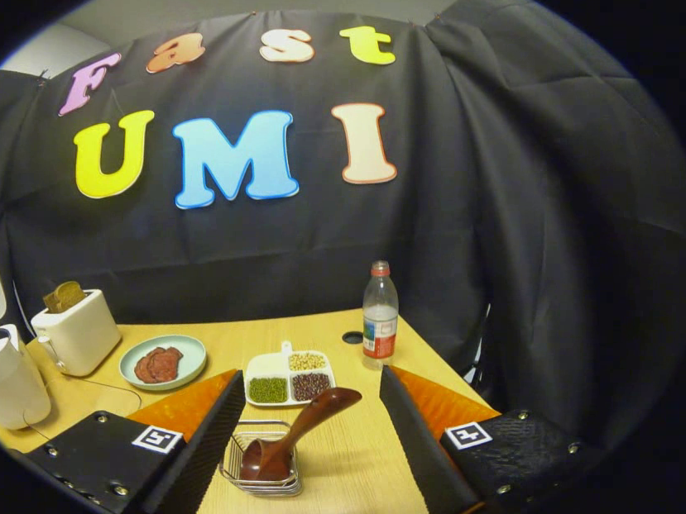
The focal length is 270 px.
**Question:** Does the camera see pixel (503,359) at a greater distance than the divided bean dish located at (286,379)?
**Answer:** yes

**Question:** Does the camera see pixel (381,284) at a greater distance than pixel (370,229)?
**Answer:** no

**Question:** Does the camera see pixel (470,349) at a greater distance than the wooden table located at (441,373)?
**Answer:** yes

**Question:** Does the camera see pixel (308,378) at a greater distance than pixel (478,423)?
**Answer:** yes

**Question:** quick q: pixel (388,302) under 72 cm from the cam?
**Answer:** yes

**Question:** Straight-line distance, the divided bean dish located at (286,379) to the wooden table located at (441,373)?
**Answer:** 27.2 cm

